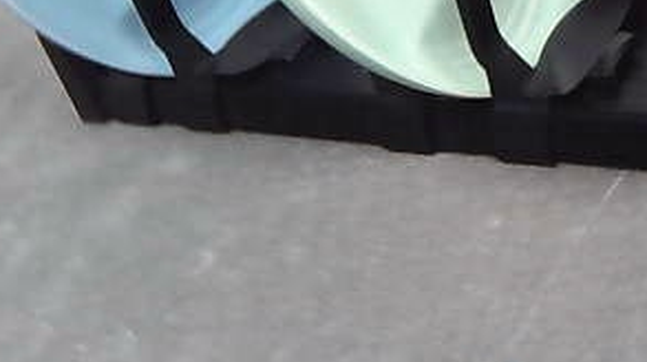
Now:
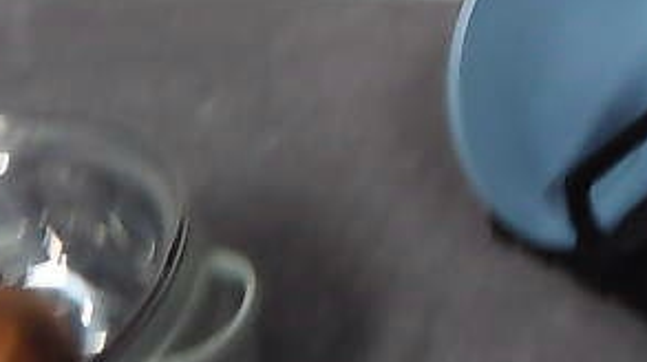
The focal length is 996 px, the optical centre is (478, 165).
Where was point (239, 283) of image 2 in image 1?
out of view
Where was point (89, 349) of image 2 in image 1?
out of view
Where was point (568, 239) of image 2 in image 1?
[162, 65]
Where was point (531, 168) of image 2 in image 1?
out of view
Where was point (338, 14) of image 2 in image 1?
out of view
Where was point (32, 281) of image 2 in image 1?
out of view
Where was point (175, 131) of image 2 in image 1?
out of view
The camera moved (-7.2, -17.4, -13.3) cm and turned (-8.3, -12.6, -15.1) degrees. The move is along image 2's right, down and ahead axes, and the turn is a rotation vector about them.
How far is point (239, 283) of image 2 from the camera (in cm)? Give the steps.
In image 1: out of view, so can't triangulate
Depth ≈ 47.1 cm
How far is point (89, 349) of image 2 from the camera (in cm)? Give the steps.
In image 1: out of view, so can't triangulate
Depth ≈ 56.6 cm
